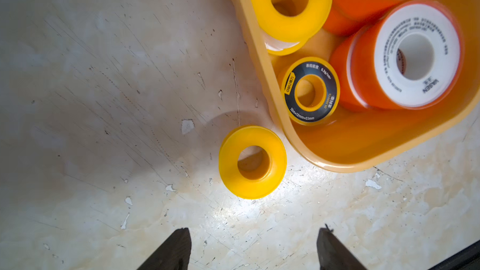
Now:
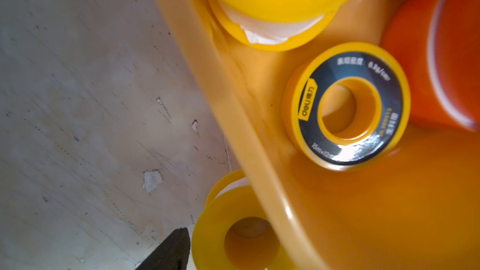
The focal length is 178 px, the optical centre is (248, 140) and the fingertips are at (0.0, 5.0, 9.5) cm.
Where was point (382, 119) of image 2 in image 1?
[326, 99]
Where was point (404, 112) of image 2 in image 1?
[337, 96]
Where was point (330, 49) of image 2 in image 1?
[303, 58]
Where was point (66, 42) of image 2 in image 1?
[143, 28]
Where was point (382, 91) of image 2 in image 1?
[326, 84]
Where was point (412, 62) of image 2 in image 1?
[341, 71]
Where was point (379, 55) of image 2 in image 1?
[326, 66]
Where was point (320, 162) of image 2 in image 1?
[294, 119]
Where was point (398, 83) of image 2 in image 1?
[334, 81]
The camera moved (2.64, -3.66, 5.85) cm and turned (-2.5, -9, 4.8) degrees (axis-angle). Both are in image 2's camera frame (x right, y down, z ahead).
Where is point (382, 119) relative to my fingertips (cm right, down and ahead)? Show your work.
Same point in image 1: (326, 99)
Lens distortion: small, but non-square pixels can throw off triangulation
Estimated depth ~ 8.2 cm
Right of the camera = (x - centre x) * depth / focal length = (382 - 248) * 8.2 / 178 = 6.2 cm
Down from the camera = (y - centre y) * depth / focal length = (119 - 140) * 8.2 / 178 = -1.0 cm
From the fingertips = (right, down, depth) - fingertips = (6.2, -1.0, 8.2) - (0.0, 5.0, 9.5) = (6.2, -6.0, -1.3) cm
Between the fingers? no
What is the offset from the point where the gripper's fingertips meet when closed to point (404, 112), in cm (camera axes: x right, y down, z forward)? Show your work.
Same point in image 1: (337, 96)
Lens distortion: small, but non-square pixels can throw off triangulation
Estimated depth ~ 8.0 cm
Right of the camera = (x - centre x) * depth / focal length = (404 - 248) * 8.0 / 178 = 7.0 cm
Down from the camera = (y - centre y) * depth / focal length = (112 - 140) * 8.0 / 178 = -1.3 cm
From the fingertips = (right, down, depth) - fingertips = (7.0, -1.3, 8.0) - (0.0, 5.0, 9.5) = (7.0, -6.3, -1.5) cm
Between the fingers? no
